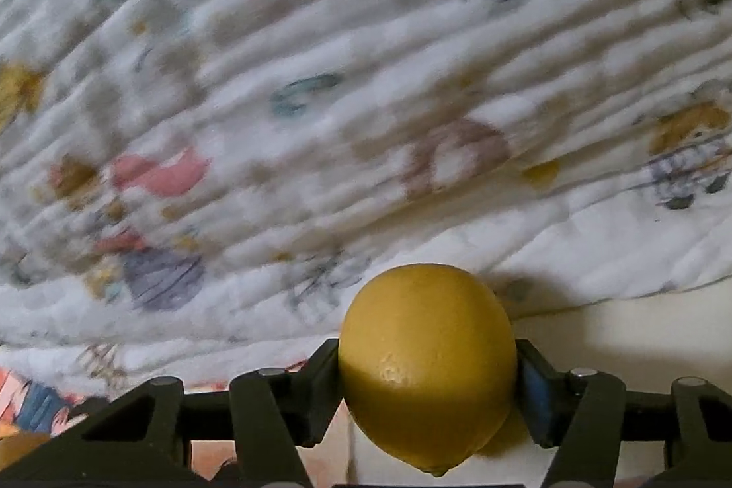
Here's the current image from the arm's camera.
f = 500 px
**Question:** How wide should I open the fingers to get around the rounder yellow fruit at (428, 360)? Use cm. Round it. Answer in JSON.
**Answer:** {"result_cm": 5}

